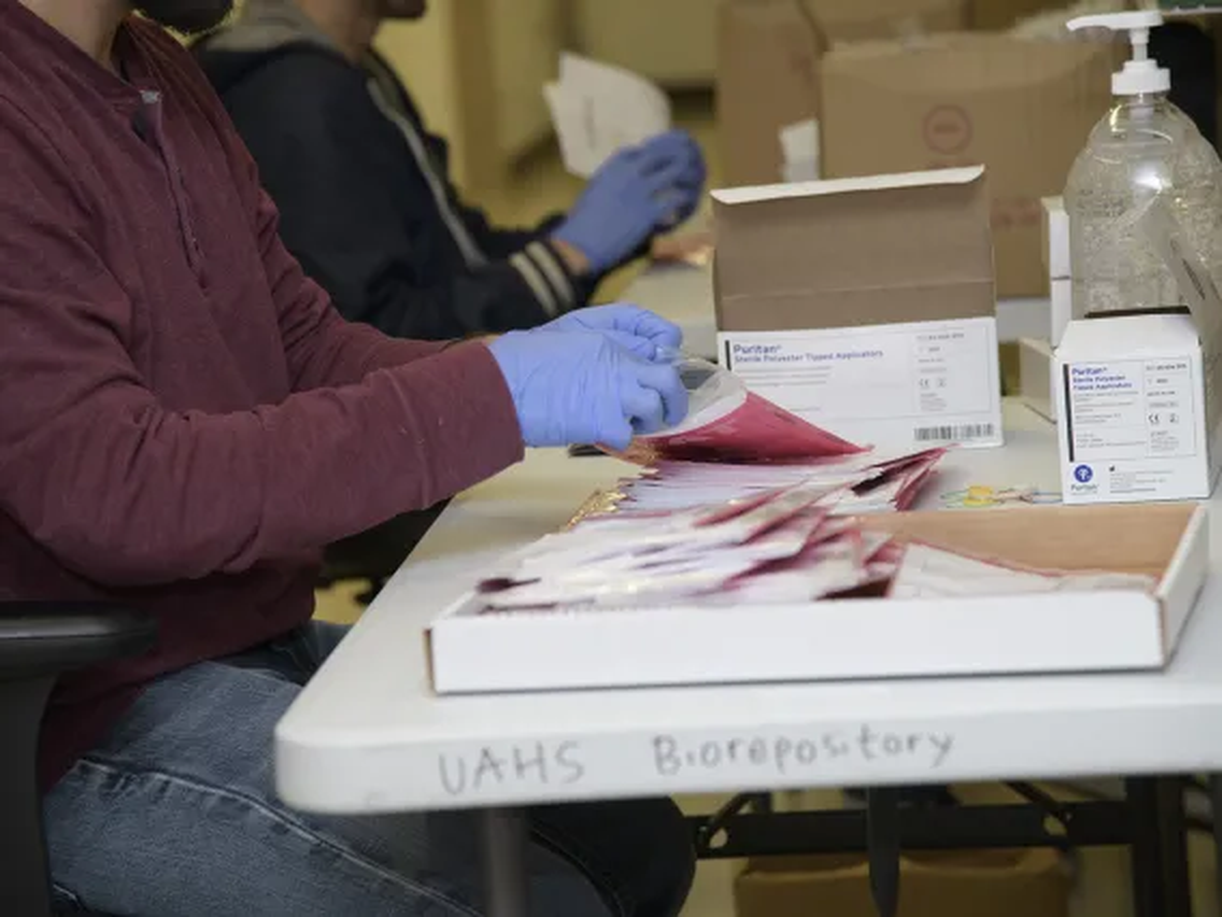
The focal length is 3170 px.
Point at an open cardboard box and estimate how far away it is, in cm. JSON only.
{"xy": [865, 621], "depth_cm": 180.7}
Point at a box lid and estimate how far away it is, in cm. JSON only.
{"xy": [855, 252], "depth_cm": 242.7}
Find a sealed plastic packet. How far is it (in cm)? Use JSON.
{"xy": [732, 425], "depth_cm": 220.8}
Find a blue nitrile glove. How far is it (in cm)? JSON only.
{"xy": [586, 388], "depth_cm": 211.8}
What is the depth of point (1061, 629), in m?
1.793
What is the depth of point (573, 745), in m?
1.787
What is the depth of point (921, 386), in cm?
242.0
